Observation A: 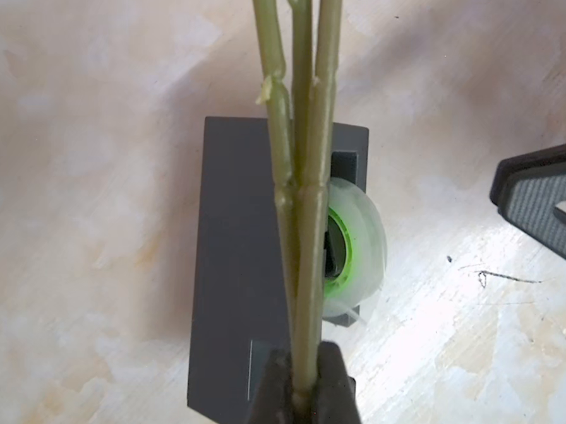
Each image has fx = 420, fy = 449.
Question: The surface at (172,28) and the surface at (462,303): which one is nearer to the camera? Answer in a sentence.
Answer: Looking at the surface at (172,28) and the surface at (462,303), what sits nearer the lens is the surface at (172,28).

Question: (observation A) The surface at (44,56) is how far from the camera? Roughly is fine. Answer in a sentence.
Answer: The picture puts the surface at (44,56) at a depth of 20 centimetres.

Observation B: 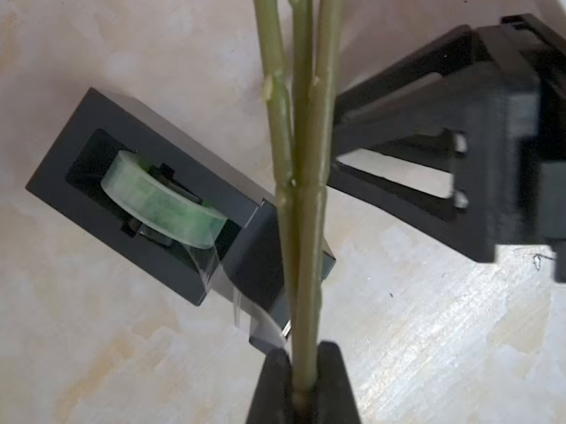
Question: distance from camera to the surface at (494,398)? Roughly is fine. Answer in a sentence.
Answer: Along the camera's viewing axis, the surface at (494,398) is 24 centimetres out.

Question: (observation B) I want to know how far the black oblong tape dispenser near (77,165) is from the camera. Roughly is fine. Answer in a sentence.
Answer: The picture puts the black oblong tape dispenser near (77,165) at a depth of 16 centimetres.

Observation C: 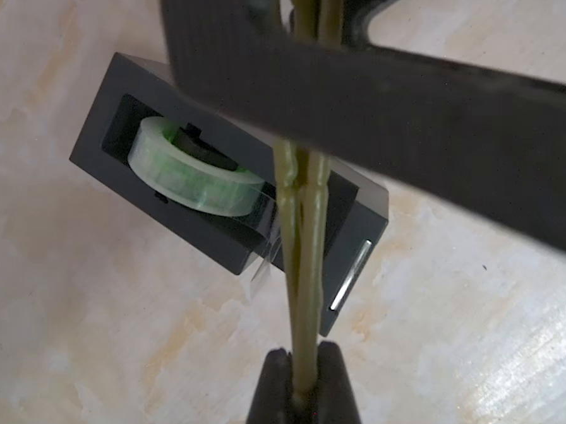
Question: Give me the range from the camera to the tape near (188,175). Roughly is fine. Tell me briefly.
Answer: The camera depth at the tape near (188,175) is 14 centimetres.

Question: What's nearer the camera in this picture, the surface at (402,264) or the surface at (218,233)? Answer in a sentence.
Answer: Of the two, the surface at (402,264) and the surface at (218,233), the one nearest the camera is the surface at (218,233).

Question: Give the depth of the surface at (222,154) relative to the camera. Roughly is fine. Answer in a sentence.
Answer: The estimated depth of the surface at (222,154) from the camera is 15 centimetres.

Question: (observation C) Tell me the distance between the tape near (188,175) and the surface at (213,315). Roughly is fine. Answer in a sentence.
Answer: The surface at (213,315) lies at a distance from the tape near (188,175) of about 10 centimetres.

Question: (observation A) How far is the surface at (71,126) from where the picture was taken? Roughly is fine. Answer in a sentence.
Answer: Relative to the camera, the surface at (71,126) sits at a depth of 20 centimetres.

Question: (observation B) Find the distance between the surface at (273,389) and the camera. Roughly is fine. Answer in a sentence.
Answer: The estimated depth of the surface at (273,389) from the camera is 9 centimetres.

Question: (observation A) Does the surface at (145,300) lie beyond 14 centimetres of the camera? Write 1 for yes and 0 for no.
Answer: 1

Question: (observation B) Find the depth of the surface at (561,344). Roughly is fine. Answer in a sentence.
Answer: Along the camera's viewing axis, the surface at (561,344) is 24 centimetres out.

